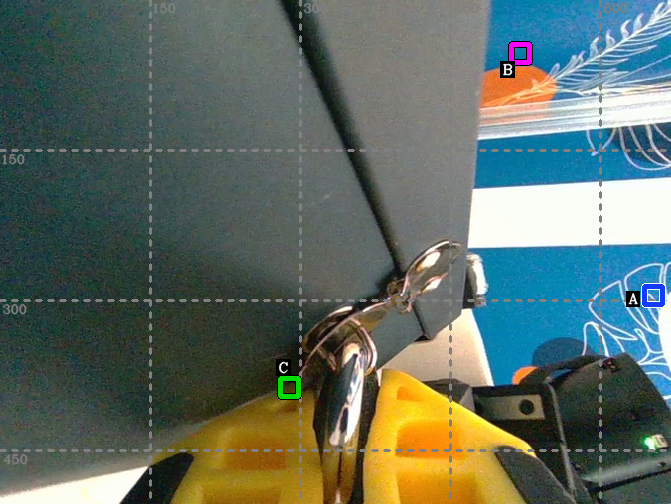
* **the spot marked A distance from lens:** 634 mm
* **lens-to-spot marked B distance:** 608 mm
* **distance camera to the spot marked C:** 89 mm
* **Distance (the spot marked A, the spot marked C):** 744 mm
